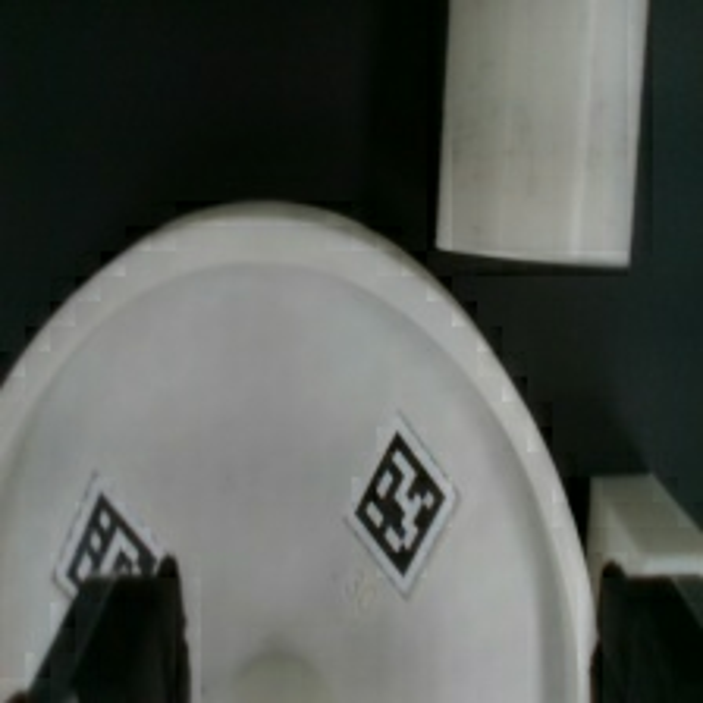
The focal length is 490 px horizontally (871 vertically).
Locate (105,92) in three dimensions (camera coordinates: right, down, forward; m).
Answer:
(-0.067, -0.038, 0.133)

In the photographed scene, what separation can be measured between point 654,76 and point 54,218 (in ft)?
0.552

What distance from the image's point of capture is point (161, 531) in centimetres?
14.7

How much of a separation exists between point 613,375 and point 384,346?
0.233ft

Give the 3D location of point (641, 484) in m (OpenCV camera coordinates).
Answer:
(0.088, 0.024, 0.153)

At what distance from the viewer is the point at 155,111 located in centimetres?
13.4

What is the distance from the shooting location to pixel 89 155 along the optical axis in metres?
0.136

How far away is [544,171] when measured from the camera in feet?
0.317

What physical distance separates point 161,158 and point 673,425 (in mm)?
159

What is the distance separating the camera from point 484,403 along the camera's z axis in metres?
0.143

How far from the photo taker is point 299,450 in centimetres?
14.5

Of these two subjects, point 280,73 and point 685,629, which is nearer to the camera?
point 685,629

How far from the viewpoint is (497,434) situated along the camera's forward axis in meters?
0.145

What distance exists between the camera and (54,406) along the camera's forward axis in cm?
14.1

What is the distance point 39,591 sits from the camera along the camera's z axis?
5.86 inches

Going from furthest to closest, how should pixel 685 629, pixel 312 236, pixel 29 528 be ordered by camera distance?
pixel 29 528, pixel 312 236, pixel 685 629

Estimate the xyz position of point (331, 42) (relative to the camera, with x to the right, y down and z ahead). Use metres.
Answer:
(-0.007, -0.046, 0.133)

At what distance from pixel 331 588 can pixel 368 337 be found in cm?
4.7

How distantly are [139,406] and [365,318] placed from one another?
6.6 cm

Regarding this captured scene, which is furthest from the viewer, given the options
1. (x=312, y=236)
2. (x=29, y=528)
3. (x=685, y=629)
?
(x=29, y=528)

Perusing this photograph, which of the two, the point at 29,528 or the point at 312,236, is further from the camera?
the point at 29,528

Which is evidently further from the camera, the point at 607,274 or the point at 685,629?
the point at 607,274

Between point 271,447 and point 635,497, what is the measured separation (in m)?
0.109
